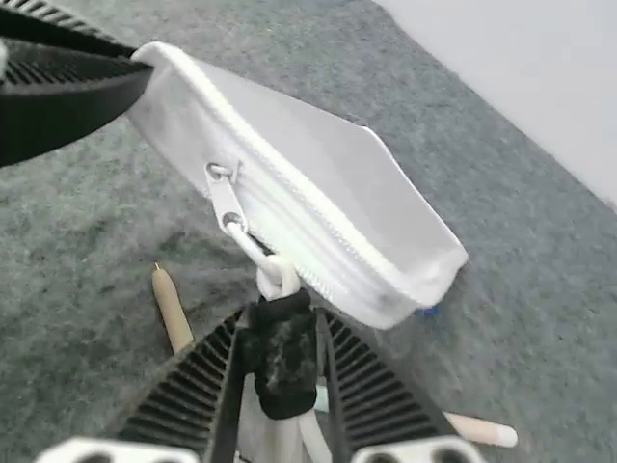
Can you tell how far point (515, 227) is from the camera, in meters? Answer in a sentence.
Point (515, 227) lies at roughly 0.328 meters from the camera.
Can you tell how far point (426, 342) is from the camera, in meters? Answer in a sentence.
Point (426, 342) lies at roughly 0.262 meters from the camera.
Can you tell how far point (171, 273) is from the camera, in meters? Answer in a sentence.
Point (171, 273) lies at roughly 0.239 meters from the camera.
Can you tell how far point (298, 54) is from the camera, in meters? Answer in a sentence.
Point (298, 54) lies at roughly 0.350 meters from the camera.
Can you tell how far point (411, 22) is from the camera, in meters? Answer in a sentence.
Point (411, 22) lies at roughly 0.387 meters from the camera.
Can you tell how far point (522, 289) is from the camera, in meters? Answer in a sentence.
Point (522, 289) lies at roughly 0.302 meters from the camera.
